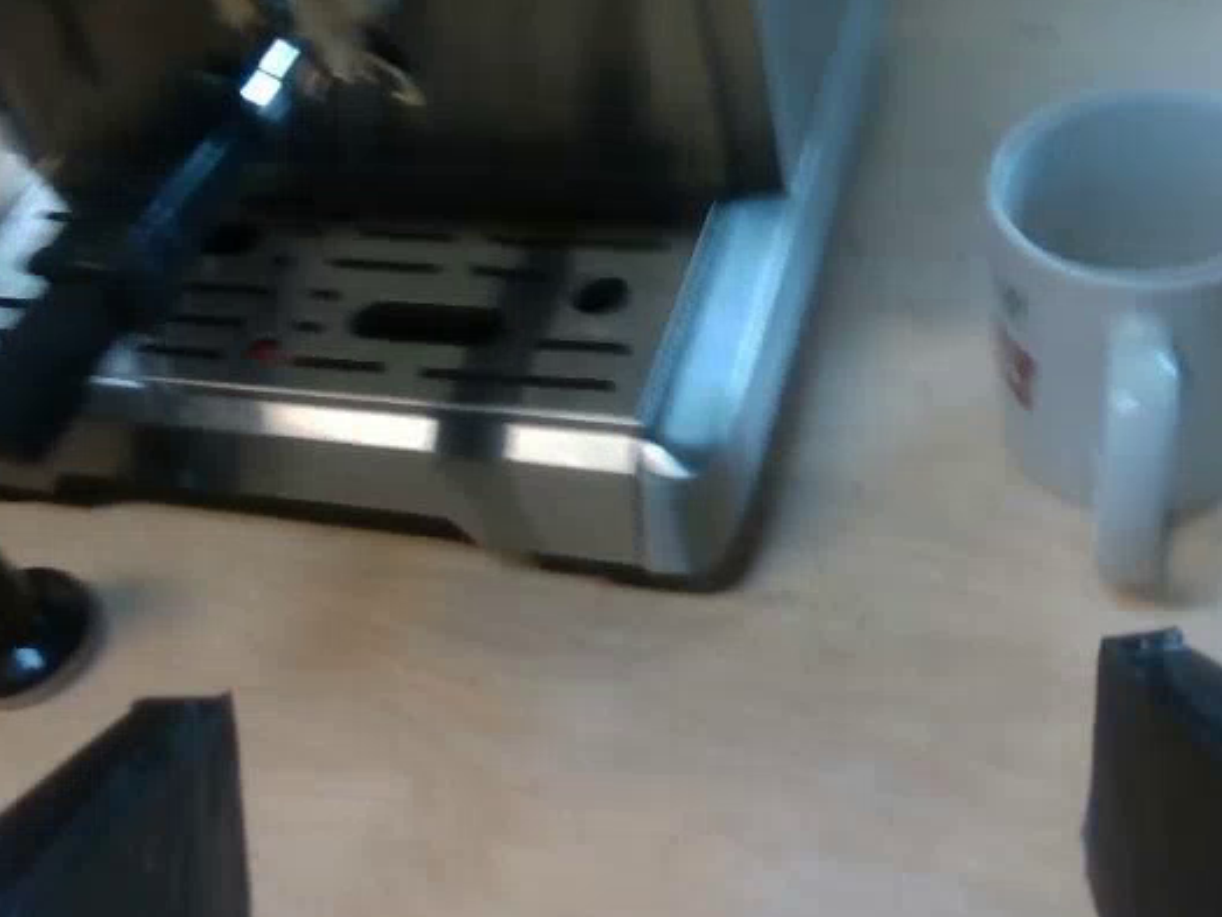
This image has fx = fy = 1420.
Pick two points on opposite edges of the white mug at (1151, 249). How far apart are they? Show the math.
Real size ≈ 12.6 cm
Endpoints: (1140, 96), (1172, 525)
Size in the image = √((1172 - 1140)² + (525 - 96)²) = 430 px
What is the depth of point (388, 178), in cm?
52.6
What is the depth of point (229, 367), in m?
0.474
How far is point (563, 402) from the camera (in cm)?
43.1
